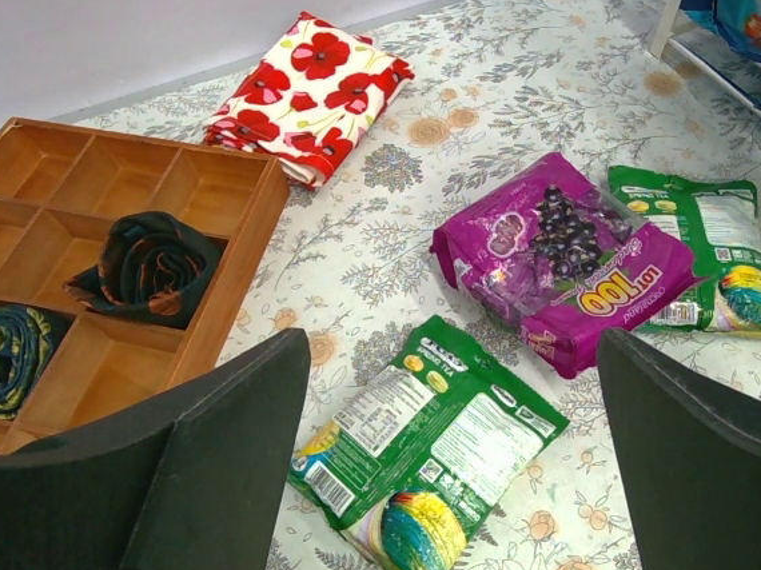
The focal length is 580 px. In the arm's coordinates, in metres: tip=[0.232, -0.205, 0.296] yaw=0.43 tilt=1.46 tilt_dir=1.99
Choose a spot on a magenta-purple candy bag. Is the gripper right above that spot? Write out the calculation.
Magenta-purple candy bag: pixel (569, 268)
Going straight down, the gripper lands at: (453, 514)
Offset right in the picture ≈ 0.085 m
Offset up in the picture ≈ 0.167 m
Picture right, in the arm's axes = (cos(yaw), sin(yaw)) = (cos(0.43), sin(0.43)) = (0.909, 0.417)
Picture up, in the arm's axes = (-sin(yaw), cos(yaw)) = (-0.417, 0.909)
Move = offset right * picture right + offset up * picture up = 0.085 * (0.909, 0.417) + 0.167 * (-0.417, 0.909) = (0.008, 0.187) m
Target = tip + move = (0.232, -0.205) + (0.008, 0.187) = (0.240, -0.018) m
Length of the move = sqrt(0.008^2 + 0.187^2) = 0.187 m
Lined up (within 0.02 m)? 0.187 >= 0.02, so no
